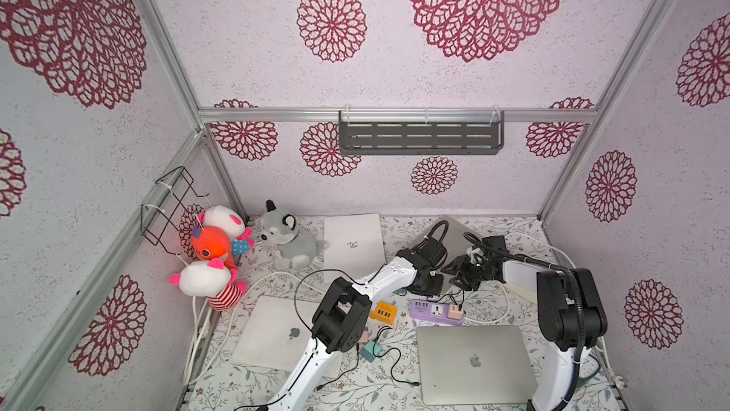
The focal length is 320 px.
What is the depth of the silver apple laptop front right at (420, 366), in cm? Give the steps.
Physical span ≈ 21.6 cm
Edges: (416, 327), (425, 406)
Apparent span = √((425 − 416)² + (406 − 327)²) = 80 px
Distance = focal length × physical span ÷ apparent span = 320 × 21.6 ÷ 80 = 86.4 cm
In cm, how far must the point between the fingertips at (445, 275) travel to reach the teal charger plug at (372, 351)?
34.6
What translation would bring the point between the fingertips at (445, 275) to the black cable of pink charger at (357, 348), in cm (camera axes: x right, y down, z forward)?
-27.6, 19.3, -13.7
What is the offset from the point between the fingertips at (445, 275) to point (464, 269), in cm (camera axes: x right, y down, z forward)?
3.5, -2.7, -9.7
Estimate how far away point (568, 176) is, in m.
1.10
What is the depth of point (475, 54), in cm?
83.6
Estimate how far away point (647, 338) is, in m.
0.81
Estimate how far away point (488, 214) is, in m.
1.27
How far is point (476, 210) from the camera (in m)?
1.27
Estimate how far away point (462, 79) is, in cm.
88.5
